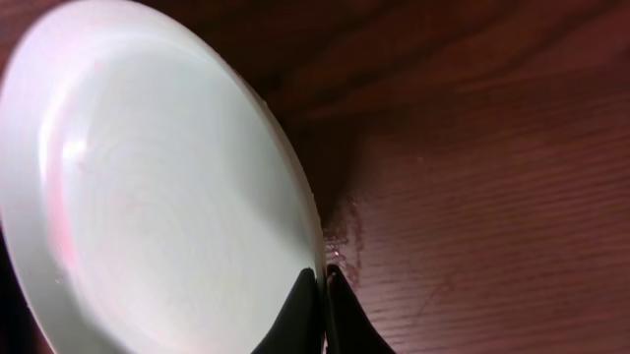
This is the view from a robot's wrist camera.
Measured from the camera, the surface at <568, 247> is 14.8 centimetres away.
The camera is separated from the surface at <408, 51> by 14.0 centimetres.
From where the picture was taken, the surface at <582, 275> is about 15.0 centimetres away.
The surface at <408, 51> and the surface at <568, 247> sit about 11.8 centimetres from each other.
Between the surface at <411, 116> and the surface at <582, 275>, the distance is 11.2 centimetres.
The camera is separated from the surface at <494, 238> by 15.2 centimetres.
